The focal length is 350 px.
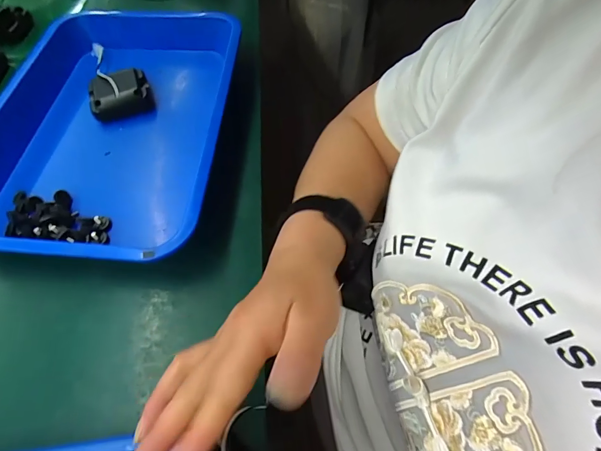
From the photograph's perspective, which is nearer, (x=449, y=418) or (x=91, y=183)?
(x=449, y=418)

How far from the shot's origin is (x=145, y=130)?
41.2 centimetres

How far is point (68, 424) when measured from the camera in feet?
0.872

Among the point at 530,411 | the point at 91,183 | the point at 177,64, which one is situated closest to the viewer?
the point at 530,411

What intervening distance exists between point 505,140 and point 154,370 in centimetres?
29.7

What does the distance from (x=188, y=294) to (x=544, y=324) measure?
258 mm

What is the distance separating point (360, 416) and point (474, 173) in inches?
10.40

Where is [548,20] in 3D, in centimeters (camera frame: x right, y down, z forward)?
(12.8, -10.8, 19.2)

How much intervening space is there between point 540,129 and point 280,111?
3.258ft

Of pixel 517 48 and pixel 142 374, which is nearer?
pixel 517 48

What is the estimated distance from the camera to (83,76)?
473mm

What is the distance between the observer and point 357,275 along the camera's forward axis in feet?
0.933

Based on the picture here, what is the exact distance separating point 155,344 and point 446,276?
0.760 feet

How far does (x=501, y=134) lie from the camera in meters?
0.213

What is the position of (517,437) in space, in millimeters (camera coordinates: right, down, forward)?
(103, 102, 190)

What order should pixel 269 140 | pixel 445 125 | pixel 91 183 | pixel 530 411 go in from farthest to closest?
pixel 269 140, pixel 91 183, pixel 445 125, pixel 530 411

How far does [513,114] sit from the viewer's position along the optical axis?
208mm

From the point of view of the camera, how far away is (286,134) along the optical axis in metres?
1.215

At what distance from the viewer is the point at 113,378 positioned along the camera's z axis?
11.19 inches

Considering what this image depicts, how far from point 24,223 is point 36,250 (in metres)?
0.071

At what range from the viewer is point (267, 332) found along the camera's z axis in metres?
0.196

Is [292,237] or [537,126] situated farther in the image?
[292,237]

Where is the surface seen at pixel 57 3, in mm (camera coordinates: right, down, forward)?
(-439, -400, 569)
